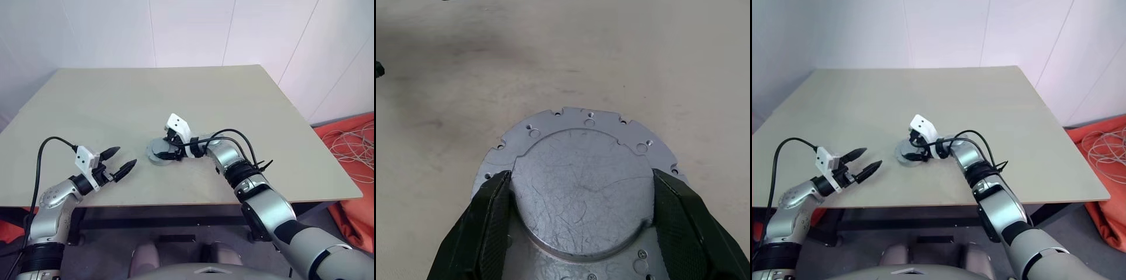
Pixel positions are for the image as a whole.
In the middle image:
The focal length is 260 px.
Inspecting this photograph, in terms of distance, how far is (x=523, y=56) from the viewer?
0.710ft

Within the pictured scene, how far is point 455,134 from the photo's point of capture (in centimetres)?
17.2

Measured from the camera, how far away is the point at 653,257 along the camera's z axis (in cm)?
8.8

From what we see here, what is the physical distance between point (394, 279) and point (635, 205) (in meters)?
0.116

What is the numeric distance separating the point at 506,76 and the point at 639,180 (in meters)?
0.142

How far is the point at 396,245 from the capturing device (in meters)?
0.127

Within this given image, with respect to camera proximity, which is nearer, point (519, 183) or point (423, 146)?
point (519, 183)

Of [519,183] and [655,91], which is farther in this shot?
[655,91]

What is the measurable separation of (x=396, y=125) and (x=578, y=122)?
138 millimetres

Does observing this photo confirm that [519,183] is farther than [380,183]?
No

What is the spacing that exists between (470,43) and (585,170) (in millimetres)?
184

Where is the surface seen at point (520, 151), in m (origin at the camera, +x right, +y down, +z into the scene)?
(-0.017, 0.005, 0.106)

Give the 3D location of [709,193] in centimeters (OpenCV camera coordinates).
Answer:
(7.7, 2.9, 14.2)

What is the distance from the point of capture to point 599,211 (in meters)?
0.092

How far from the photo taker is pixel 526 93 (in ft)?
0.632

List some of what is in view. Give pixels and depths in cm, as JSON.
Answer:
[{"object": "lid", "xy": [584, 188], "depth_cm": 9.6}]

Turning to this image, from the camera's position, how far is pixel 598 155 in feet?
0.340

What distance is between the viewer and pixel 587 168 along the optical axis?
3.96 inches
